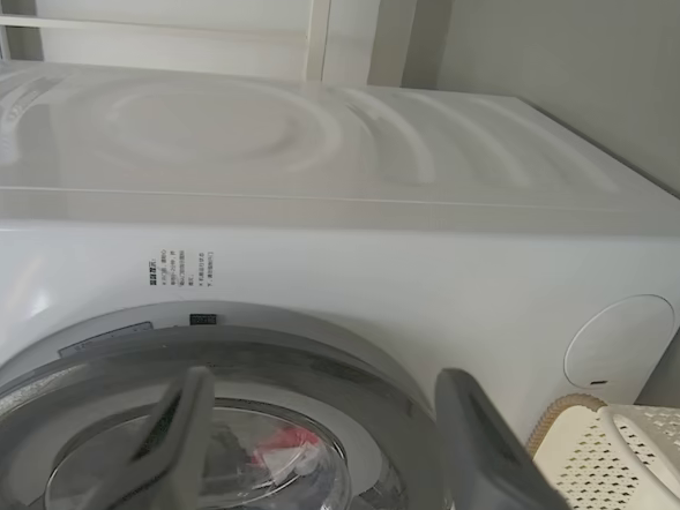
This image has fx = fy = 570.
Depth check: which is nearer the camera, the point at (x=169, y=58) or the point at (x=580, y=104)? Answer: the point at (x=580, y=104)
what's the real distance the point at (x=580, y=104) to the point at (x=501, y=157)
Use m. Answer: 0.212 metres
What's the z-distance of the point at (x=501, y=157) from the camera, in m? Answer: 0.611 metres
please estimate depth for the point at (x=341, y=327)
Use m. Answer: 0.452 metres
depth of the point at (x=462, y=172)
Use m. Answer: 0.549 metres
